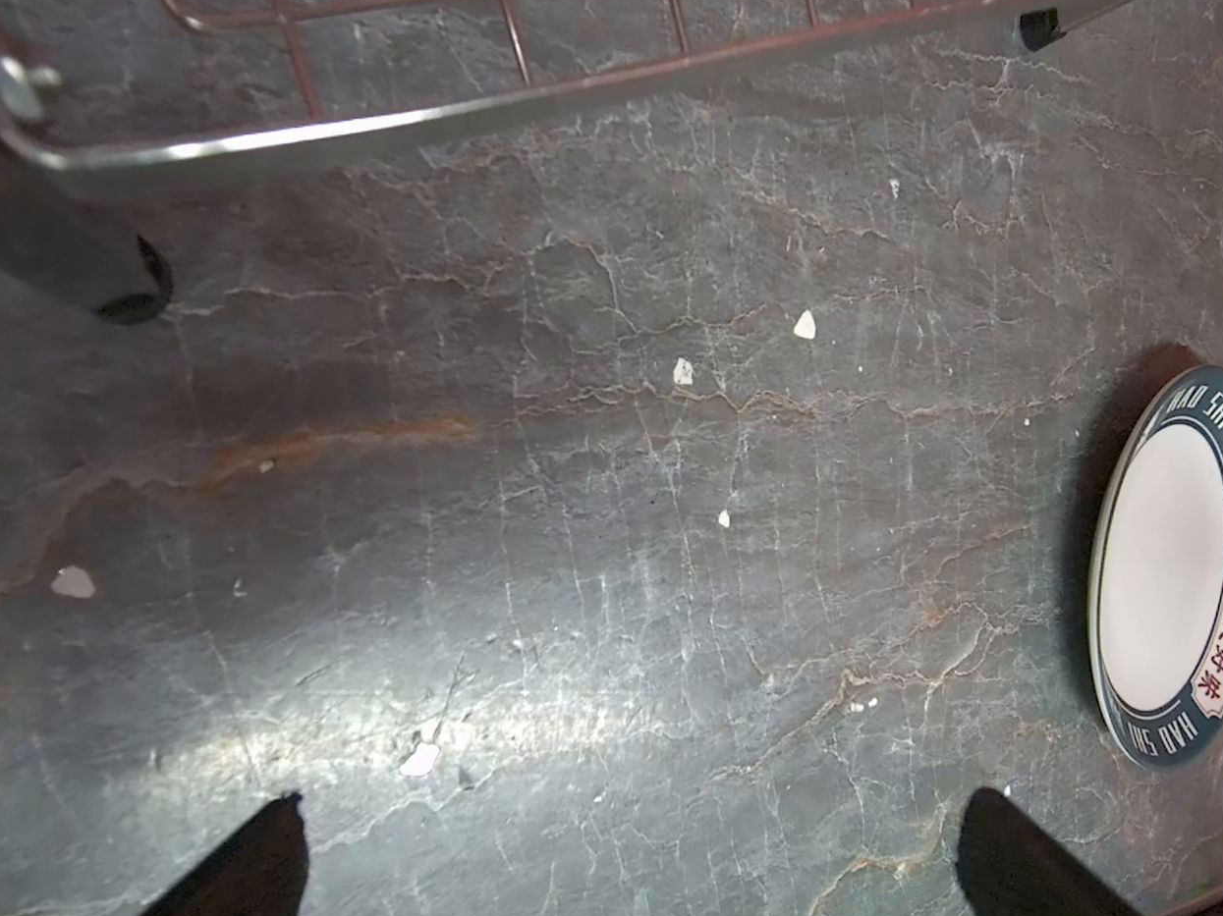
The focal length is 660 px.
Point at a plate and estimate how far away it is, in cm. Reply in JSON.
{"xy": [1187, 516], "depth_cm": 33.3}
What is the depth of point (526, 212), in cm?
16.3
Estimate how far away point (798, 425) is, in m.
0.211
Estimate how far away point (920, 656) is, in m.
0.249
